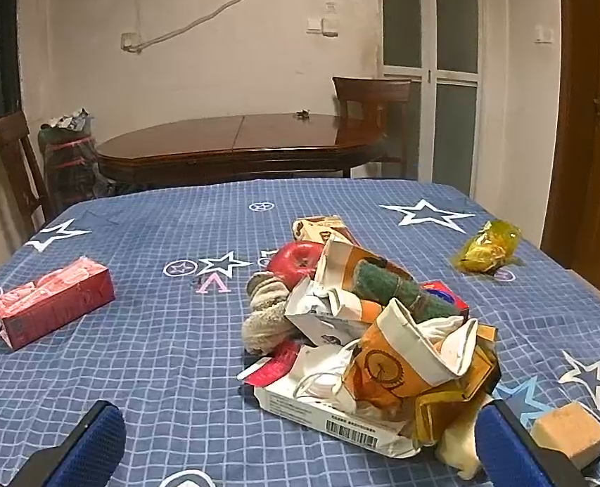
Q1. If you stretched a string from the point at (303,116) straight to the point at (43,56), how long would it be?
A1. 5.1 feet

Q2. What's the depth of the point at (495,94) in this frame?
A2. 7.7 feet

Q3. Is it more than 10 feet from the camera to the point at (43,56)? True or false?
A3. false

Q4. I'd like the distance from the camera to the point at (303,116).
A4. 6.7 feet

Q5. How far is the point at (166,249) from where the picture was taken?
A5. 1.8 feet

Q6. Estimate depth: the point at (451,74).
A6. 7.7 feet

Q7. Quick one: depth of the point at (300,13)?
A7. 6.9 feet

